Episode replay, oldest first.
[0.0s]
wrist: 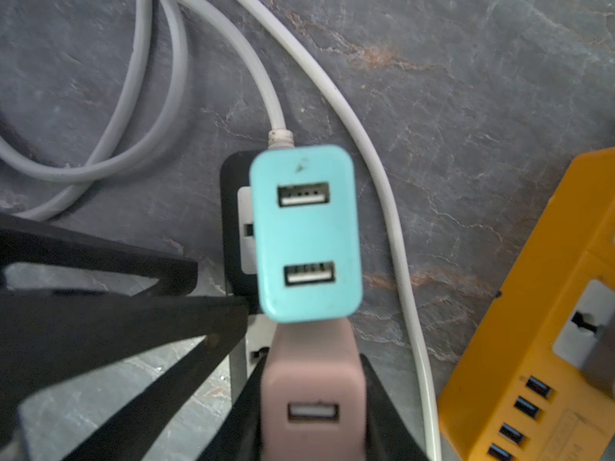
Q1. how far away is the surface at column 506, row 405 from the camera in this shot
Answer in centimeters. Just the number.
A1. 11.0

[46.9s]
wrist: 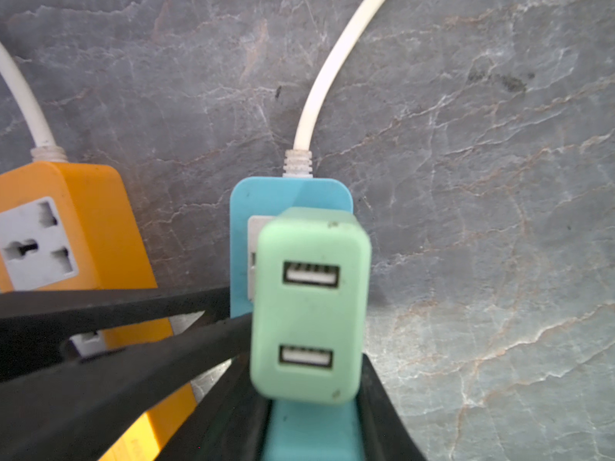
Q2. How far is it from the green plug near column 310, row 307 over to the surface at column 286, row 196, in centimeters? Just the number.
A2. 5.1

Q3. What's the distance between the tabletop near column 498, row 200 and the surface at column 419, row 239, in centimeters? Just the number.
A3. 4.0

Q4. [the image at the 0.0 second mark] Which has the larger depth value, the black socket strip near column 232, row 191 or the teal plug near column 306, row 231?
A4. black socket strip

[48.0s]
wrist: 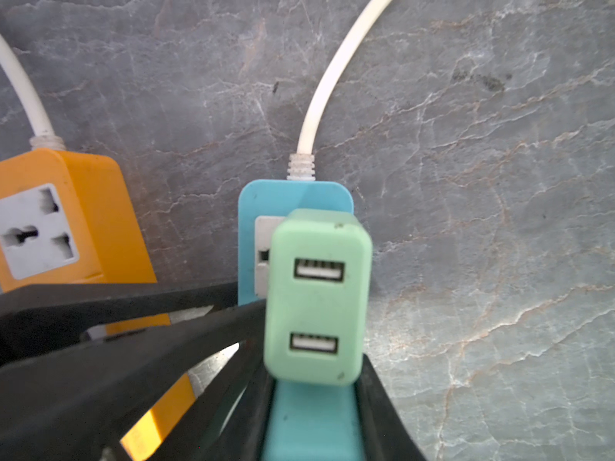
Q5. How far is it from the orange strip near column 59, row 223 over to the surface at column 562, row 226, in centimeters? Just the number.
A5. 24.1

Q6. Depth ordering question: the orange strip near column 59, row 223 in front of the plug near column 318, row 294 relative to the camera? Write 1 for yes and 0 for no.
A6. 0

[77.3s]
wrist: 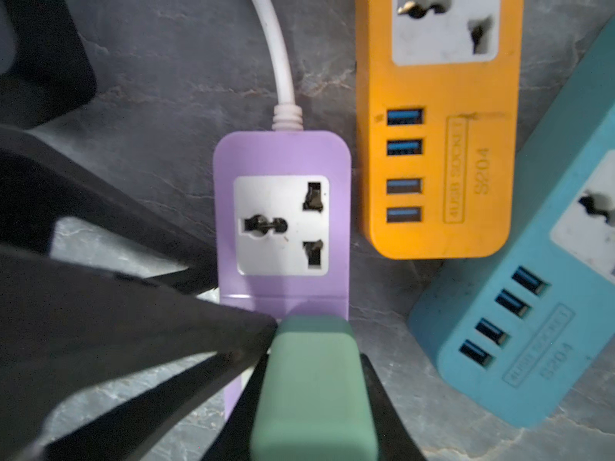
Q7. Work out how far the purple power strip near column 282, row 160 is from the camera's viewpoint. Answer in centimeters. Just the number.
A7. 8.8

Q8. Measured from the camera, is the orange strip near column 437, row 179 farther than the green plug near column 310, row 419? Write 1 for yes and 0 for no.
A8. 1

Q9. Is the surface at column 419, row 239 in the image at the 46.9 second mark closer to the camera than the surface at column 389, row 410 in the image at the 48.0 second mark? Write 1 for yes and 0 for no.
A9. 0

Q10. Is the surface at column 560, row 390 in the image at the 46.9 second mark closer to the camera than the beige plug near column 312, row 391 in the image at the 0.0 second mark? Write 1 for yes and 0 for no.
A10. 0

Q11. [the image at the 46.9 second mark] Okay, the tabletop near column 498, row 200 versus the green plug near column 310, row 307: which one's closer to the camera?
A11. green plug

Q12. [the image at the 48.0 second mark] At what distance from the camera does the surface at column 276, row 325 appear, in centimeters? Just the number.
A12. 6.6

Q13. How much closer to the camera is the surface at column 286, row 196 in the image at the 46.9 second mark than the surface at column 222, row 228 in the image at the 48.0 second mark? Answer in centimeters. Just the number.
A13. 4.4

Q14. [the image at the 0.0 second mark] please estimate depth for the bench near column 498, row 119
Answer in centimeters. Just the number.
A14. 13.6

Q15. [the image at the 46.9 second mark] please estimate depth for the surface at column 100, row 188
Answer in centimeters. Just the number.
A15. 12.5

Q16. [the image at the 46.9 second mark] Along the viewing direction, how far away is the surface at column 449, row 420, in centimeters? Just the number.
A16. 14.1

